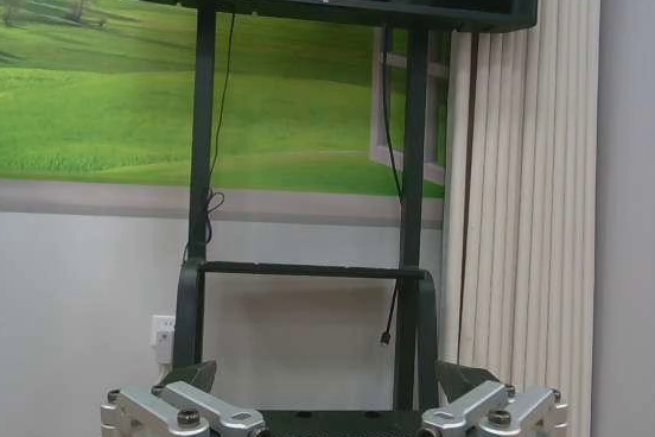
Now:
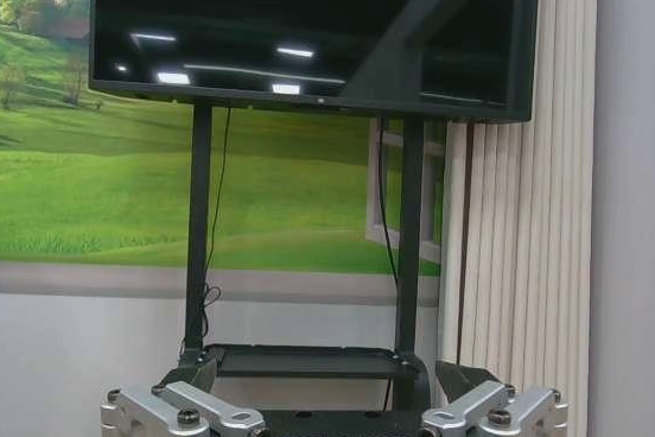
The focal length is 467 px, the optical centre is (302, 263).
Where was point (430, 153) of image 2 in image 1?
[433, 73]
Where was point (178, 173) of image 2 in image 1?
[182, 93]
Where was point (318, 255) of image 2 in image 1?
[322, 176]
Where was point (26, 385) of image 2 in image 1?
[27, 305]
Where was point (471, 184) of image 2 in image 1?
[476, 97]
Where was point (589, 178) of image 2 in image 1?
[594, 92]
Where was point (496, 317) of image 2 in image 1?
[501, 230]
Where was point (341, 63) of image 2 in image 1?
out of view
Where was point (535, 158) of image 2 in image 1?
[540, 71]
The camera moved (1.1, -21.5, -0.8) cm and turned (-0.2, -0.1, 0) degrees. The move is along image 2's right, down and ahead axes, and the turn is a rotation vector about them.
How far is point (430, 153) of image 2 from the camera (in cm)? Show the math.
Same point in image 1: (433, 73)
Lens distortion: small
Corrected for the turn = (433, 73) rotated by (0.2, 0.1, 0) degrees = (434, 71)
Disparity in y = 71 - 153 = -82 px
Pixels from centre = 71 - 263 = -192 px
Depth = (focal length · move down - pixels from centre · move ahead) / disparity = (467 · (-21.5) - (-192) · (-0.8)) / (-82) = (-10040.5 - 153.6) / (-82) = -10194.1 / (-82) = 124.3 cm
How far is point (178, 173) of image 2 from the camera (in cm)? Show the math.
Same point in image 1: (182, 93)
Lens distortion: small
Corrected for the turn = (182, 93) rotated by (0.2, 0.1, 0) degrees = (183, 91)
Disparity in y = 91 - 173 = -82 px
Pixels from centre = 91 - 263 = -172 px
Depth = (focal length · move down - pixels from centre · move ahead) / disparity = (467 · (-21.5) - (-172) · (-0.8)) / (-82) = (-10040.5 - 137.6) / (-82) = -10178.1 / (-82) = 124.1 cm
